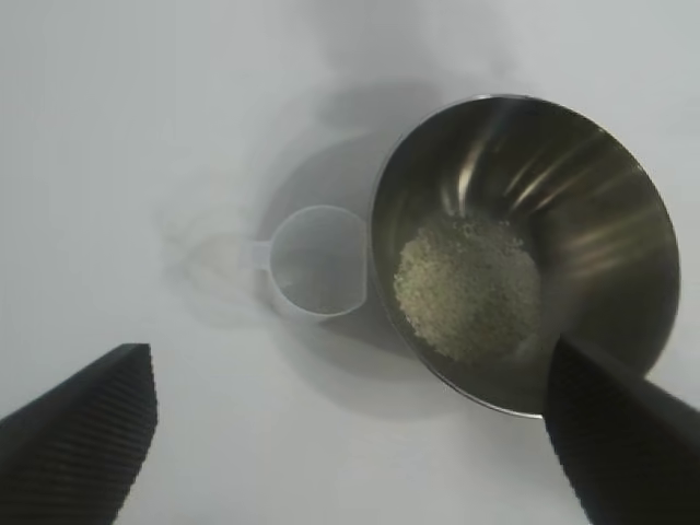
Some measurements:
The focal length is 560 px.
**Question:** Give me the depth of the spot at pixel 618,216. Reply in plain English.
**Answer:** Around 39.5 cm.

**Question:** Checking: how far is the spot at pixel 268,395 from my camera right now? Reply in plain English.
**Answer:** About 39.2 cm.

**Question:** Guess how far the spot at pixel 228,360 is from the lens. Reply in plain English.
**Answer:** Approximately 39.2 cm.

